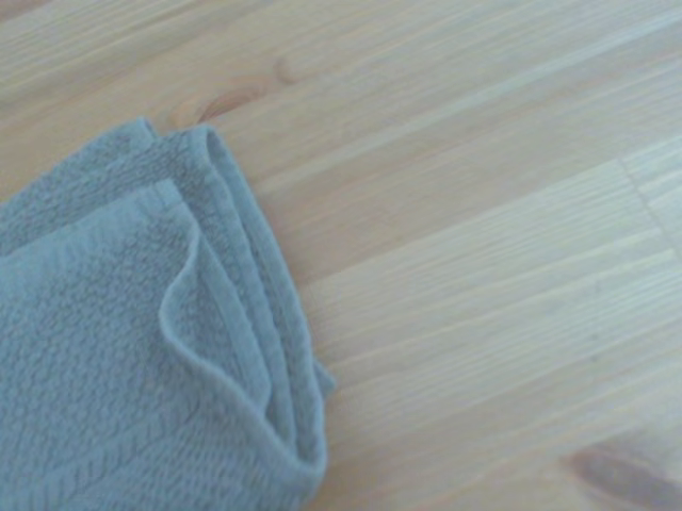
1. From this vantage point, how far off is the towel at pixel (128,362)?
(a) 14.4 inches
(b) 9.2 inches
b
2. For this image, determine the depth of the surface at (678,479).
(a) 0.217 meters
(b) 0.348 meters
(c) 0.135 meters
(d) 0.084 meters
a
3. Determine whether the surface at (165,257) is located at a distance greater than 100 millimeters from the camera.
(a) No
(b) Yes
b
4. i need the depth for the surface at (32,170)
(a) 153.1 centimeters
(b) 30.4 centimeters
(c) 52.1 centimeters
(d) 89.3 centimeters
b
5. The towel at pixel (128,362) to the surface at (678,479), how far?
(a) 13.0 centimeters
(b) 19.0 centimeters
b
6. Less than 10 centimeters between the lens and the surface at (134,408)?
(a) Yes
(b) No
b
